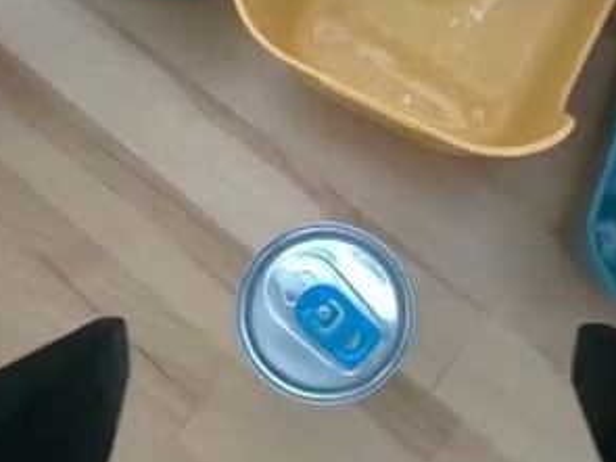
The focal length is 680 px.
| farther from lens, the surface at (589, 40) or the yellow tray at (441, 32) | The yellow tray at (441, 32) |
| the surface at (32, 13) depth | 34.5 centimetres |
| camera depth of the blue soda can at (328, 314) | 19.0 centimetres |
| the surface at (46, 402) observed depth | 7.8 centimetres |
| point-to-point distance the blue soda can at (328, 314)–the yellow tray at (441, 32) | 19.1 centimetres |
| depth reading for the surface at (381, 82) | 32.8 centimetres |
